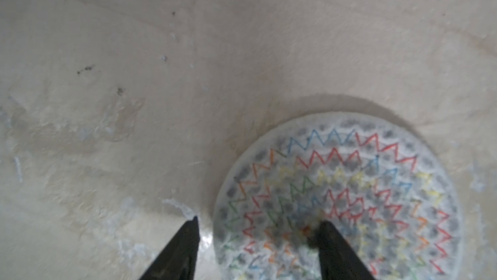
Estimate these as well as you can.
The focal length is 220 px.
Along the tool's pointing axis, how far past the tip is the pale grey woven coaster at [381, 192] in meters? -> approximately 0.009 m
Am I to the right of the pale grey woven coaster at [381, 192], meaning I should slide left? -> nope
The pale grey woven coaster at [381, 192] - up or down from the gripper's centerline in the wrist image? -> up
